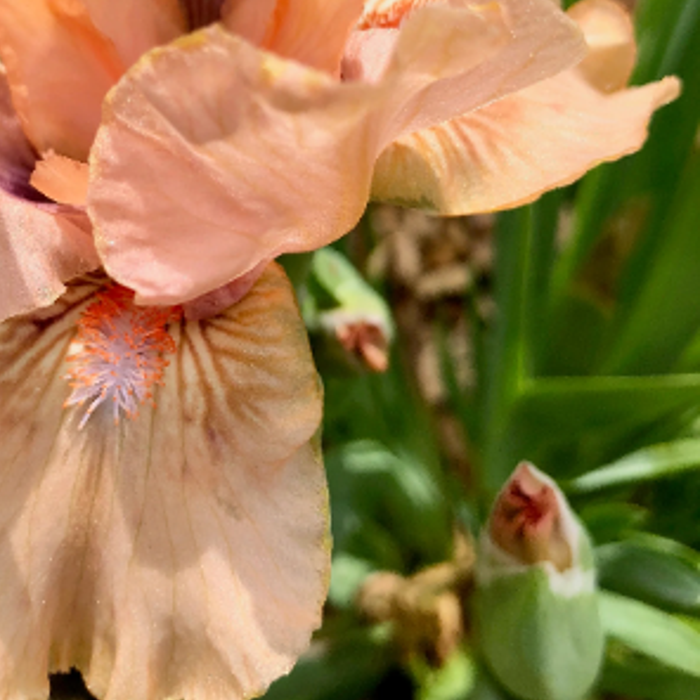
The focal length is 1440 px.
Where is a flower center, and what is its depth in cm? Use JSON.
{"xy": [119, 353], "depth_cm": 15.9}
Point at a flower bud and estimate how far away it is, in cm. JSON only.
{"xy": [538, 594], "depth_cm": 17.1}
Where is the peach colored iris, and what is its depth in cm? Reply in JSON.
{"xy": [161, 190], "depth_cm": 14.6}
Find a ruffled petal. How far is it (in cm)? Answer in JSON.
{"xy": [102, 509], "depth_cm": 15.3}
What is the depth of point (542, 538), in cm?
17.3
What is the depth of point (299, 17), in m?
0.16
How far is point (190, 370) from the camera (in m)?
0.16
